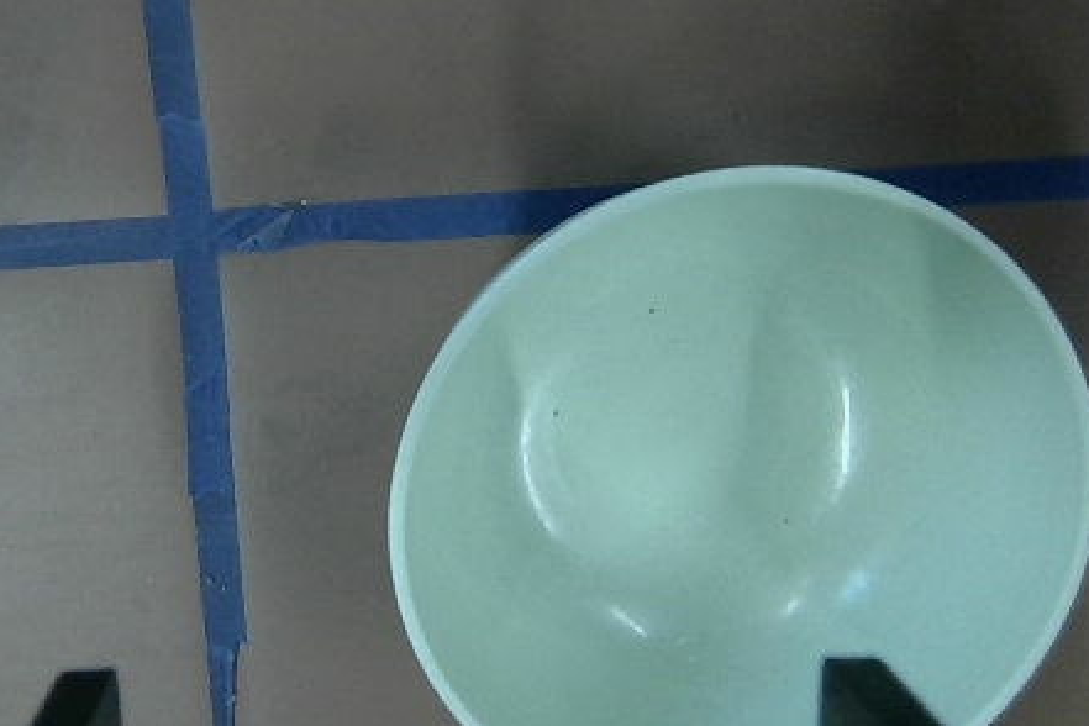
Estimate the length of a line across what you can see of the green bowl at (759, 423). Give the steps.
Real size ≈ 13.4 cm
Edge pixels: (420, 662), (1061, 326)
Apparent size = √((1061 - 420)² + (662 - 326)²) = 724 px
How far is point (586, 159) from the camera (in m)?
0.256
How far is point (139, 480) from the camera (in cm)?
26.9
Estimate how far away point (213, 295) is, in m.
0.260
